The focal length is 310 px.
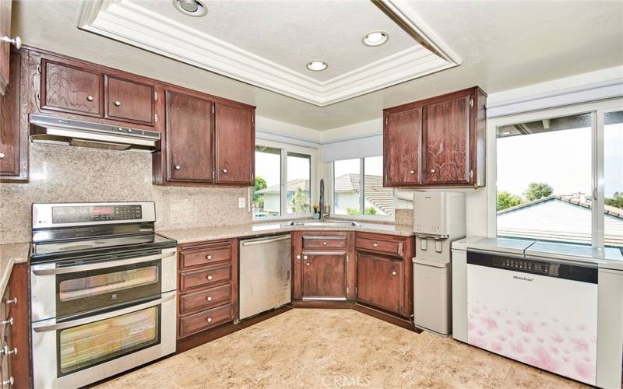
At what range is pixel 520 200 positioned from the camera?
2791 millimetres

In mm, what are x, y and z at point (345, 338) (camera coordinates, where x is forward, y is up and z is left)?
(2586, -1198, -283)

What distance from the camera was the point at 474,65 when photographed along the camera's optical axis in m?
2.26

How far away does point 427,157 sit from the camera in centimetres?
297

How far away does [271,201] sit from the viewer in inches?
157

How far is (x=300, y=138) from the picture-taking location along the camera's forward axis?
4.14 meters

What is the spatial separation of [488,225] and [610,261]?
102cm

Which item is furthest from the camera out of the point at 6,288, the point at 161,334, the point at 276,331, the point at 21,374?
the point at 276,331

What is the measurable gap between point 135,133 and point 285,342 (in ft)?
6.64

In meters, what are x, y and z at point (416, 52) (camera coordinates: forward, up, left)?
(2.25, 1.03, -0.76)

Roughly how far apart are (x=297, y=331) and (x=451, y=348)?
4.12ft

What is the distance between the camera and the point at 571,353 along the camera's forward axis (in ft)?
6.58

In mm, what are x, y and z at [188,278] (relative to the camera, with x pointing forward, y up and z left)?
(2502, -682, 996)

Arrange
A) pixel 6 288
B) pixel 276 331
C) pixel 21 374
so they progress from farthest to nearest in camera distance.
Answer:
pixel 276 331
pixel 21 374
pixel 6 288

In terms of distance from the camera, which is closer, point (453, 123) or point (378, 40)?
point (378, 40)

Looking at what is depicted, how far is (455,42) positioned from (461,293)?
1877 mm

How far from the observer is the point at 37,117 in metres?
1.98

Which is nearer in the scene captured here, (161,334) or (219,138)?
(161,334)

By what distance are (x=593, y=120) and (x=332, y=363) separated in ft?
8.99

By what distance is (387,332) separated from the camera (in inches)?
106

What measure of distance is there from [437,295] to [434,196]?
0.85 metres

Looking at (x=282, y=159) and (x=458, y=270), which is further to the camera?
(x=282, y=159)

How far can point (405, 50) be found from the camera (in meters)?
2.25
